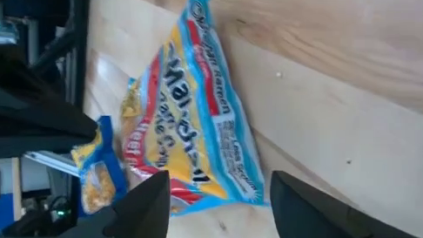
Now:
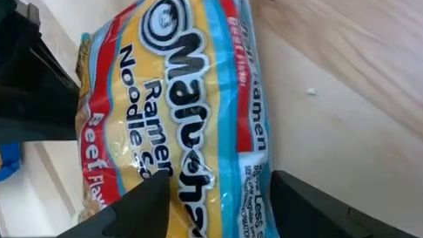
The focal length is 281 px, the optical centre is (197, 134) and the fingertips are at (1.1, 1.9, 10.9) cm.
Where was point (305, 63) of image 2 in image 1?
[271, 56]
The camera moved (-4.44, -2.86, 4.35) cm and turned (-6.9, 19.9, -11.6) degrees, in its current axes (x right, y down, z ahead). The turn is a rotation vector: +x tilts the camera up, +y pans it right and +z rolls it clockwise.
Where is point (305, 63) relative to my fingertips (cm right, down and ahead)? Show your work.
In image 1: (271, 56)
Lens distortion: small
Without the rotation = (271, 56) rotated by (6.9, -19.9, 11.6) degrees = (191, 29)
Shift in x = 191 - 305 = -114 px
Pixels from centre = 191 - 197 = -6 px
Depth = (focal length × move right - pixels from centre × move ahead) / shift = (281 × (-4.44) - (-6) × 4.35) / (-114) = (-1247.64 - (-26.1)) / (-114) = -1221.54 / (-114) = 10.7 cm
Right of the camera = (x - centre x) × depth / focal length = (305 - 197) × 10.7 / 281 = 4.1 cm
Down from the camera = (y - centre y) × depth / focal length = (63 - 134) × 10.7 / 281 = -2.7 cm
From the fingertips = (right, down, depth) - fingertips = (4.1, -2.7, 10.7) - (1.1, 1.9, 10.9) = (3.0, -4.6, -0.2) cm
Between the fingers? no
